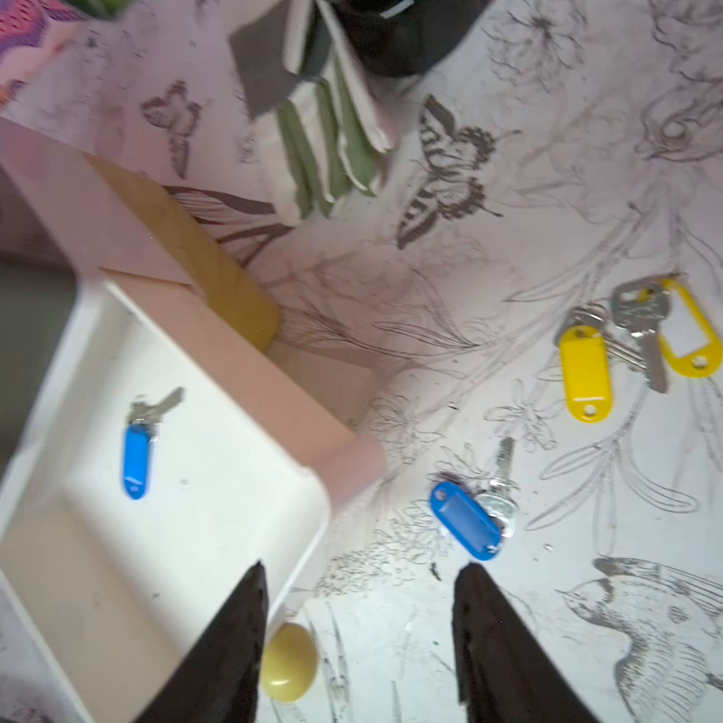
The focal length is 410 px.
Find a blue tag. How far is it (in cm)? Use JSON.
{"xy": [137, 443], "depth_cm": 26.5}
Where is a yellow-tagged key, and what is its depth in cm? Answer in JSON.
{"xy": [581, 344], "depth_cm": 22.0}
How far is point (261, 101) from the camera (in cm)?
31.8
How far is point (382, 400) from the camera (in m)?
0.278
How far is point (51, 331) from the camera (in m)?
0.185
